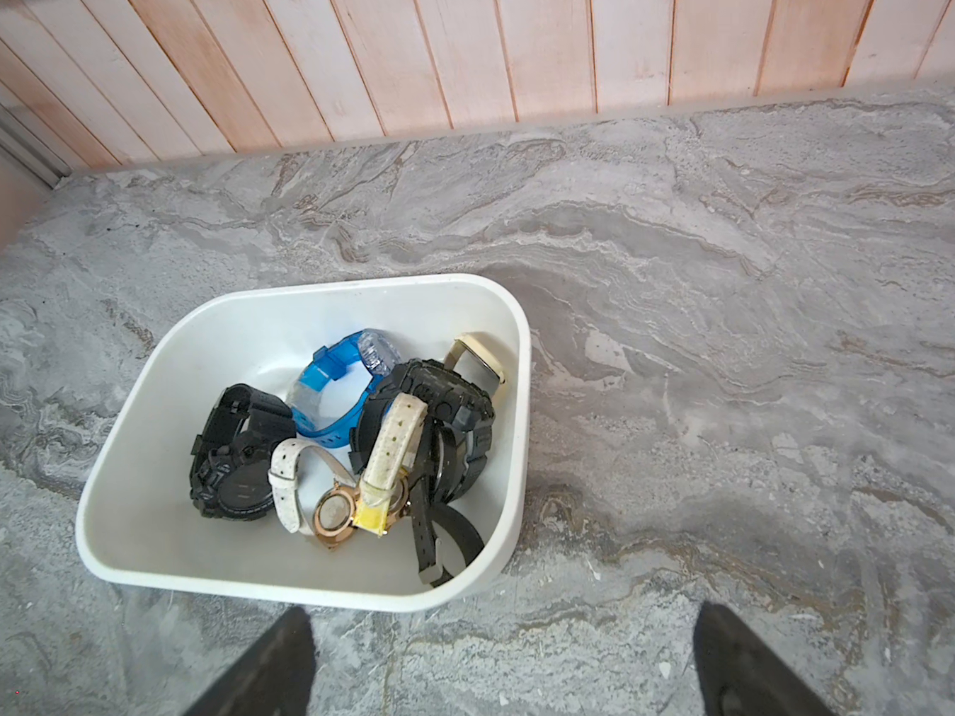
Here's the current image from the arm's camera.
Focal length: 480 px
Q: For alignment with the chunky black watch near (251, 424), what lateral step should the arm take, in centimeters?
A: 15cm left
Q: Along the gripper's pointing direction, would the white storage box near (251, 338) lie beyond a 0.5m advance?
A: no
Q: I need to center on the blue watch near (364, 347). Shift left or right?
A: left
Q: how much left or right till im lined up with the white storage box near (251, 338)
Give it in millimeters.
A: 183mm left
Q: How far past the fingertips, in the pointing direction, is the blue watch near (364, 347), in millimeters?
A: around 211mm
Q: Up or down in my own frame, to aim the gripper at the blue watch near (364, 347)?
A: down
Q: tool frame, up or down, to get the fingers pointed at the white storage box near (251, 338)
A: down
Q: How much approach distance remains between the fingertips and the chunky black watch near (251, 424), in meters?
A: around 0.17m
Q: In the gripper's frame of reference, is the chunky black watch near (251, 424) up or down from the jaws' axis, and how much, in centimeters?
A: 6cm down
